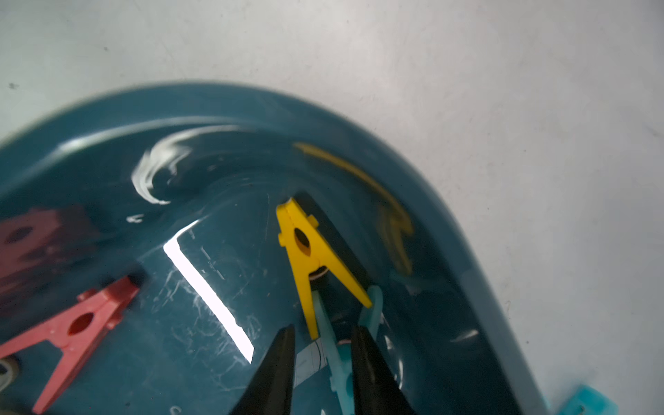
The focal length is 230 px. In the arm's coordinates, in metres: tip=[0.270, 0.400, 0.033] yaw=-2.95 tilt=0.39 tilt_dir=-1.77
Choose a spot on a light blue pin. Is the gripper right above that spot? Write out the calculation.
Light blue pin: at (338, 363)
Where the gripper would land: (324, 328)
Error right in the image: about 0.005 m
Error up in the image: about -0.014 m
Image right, in the arm's axes = (cos(yaw), sin(yaw)) = (cos(-2.95), sin(-2.95)) = (-0.982, -0.190)
Image up, in the arm's axes = (-sin(yaw), cos(yaw)) = (0.190, -0.982)
Move = error right * image right + error up * image up = 0.005 * (-0.982, -0.190) + (-0.014) * (0.190, -0.982) = (-0.008, 0.013) m
Target = tip + move = (0.270, 0.400) + (-0.008, 0.013) = (0.262, 0.413) m
Length of the move = sqrt((-0.008)^2 + 0.013^2) = 0.015 m
Lined up (within 0.02 m)? 0.015 < 0.02, so yes
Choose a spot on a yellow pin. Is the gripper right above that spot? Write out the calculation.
Yellow pin: at (309, 257)
Where the gripper would land: (324, 328)
Error right in the image: about -0.007 m
Error up in the image: about 0.031 m
Image right, in the arm's axes = (cos(yaw), sin(yaw)) = (cos(-2.95), sin(-2.95)) = (-0.982, -0.190)
Image up, in the arm's axes = (-sin(yaw), cos(yaw)) = (0.190, -0.982)
Move = error right * image right + error up * image up = -0.007 * (-0.982, -0.190) + 0.031 * (0.190, -0.982) = (0.013, -0.029) m
Target = tip + move = (0.270, 0.400) + (0.013, -0.029) = (0.283, 0.371) m
Length of the move = sqrt(0.013^2 + (-0.029)^2) = 0.032 m
Lined up (within 0.02 m)? 0.032 >= 0.02, so no
